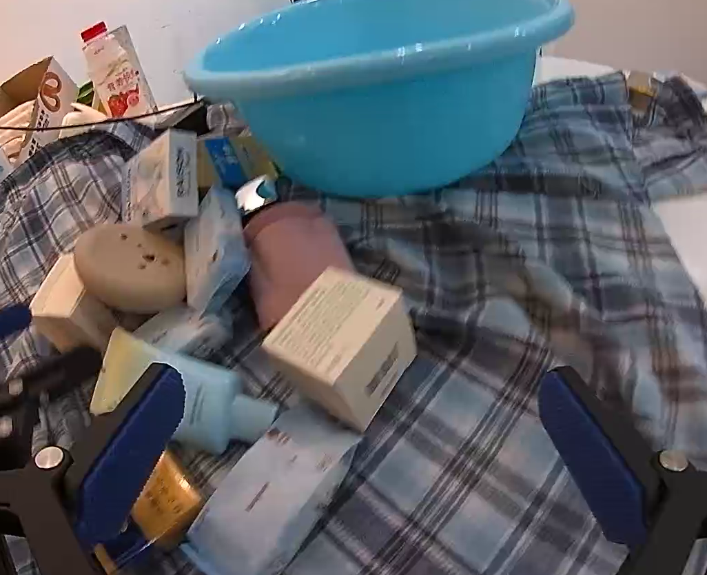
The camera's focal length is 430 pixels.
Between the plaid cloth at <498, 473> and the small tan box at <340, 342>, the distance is 4 inches.
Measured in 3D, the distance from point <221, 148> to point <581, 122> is 12 inches.
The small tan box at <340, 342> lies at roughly 7 inches from the camera.
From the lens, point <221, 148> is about 12 inches away.
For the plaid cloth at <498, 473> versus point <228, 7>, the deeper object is point <228, 7>.
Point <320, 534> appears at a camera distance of 6 inches.
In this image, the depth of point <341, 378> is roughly 6 inches.
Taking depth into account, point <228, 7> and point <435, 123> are 65 inches apart.
